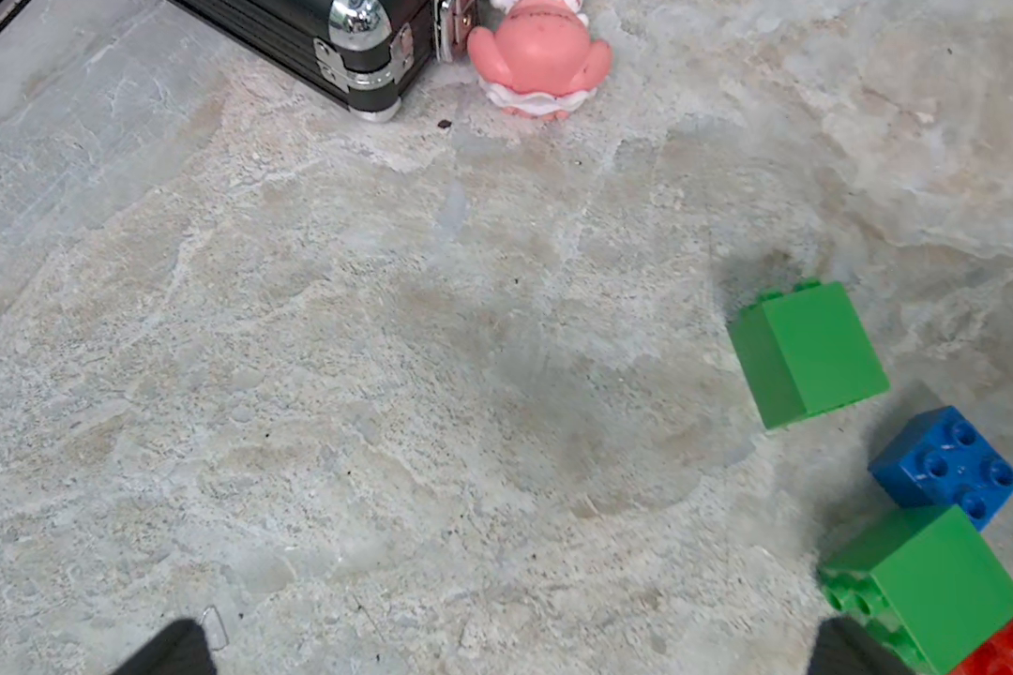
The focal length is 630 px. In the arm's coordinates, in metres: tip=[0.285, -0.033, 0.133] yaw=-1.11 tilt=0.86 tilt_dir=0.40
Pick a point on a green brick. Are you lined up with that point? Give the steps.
Green brick: at (918, 581)
Where the gripper would land if it went straight down: (484, 592)
Error right in the picture ≈ 0.132 m
Error up in the picture ≈ 0.004 m
Picture right, in the arm's axes = (cos(yaw), sin(yaw)) = (cos(-1.11), sin(-1.11)) = (0.445, -0.896)
Picture up, in the arm's axes = (-sin(yaw), cos(yaw)) = (0.896, 0.445)
Move = error right × picture right + error up × picture up = 0.132 × (0.445, -0.896) + 0.004 × (0.896, 0.445) = (0.062, -0.116) m
Goal = tip + move = (0.285, -0.033) + (0.062, -0.116) = (0.347, -0.149) m
Length of the move = √(0.062² + (-0.116)²) = 0.132 m
Lined up (within 0.02 m)? 0.132 ≥ 0.02, so no
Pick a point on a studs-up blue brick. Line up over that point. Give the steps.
Studs-up blue brick: at (937, 464)
Where the gripper would land if it went straight down: (484, 592)
Error right in the picture ≈ 0.155 m
Error up in the picture ≈ 0.037 m
Picture right, in the arm's axes = (cos(yaw), sin(yaw)) = (cos(-1.11), sin(-1.11)) = (0.445, -0.896)
Picture up, in the arm's axes = (-sin(yaw), cos(yaw)) = (0.896, 0.445)
Move = error right × picture right + error up × picture up = 0.155 × (0.445, -0.896) + 0.037 × (0.896, 0.445) = (0.102, -0.122) m
Goal = tip + move = (0.285, -0.033) + (0.102, -0.122) = (0.387, -0.155) m
Length of the move = √(0.102² + (-0.122)²) = 0.159 m
Lined up before moving (within 0.02 m)? 0.159 ≥ 0.02, so no
